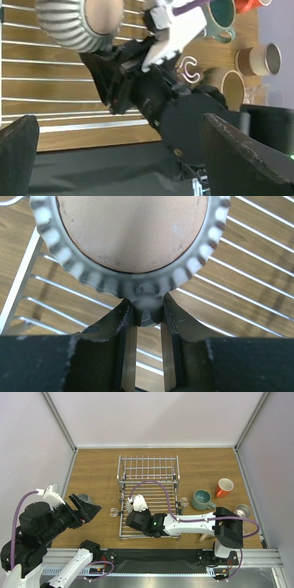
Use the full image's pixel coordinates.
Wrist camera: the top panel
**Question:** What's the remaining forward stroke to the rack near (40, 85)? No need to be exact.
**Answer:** roughly 0.23m

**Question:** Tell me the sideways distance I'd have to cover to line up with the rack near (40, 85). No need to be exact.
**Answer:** 0.11m to the left

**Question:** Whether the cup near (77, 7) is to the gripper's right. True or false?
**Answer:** false

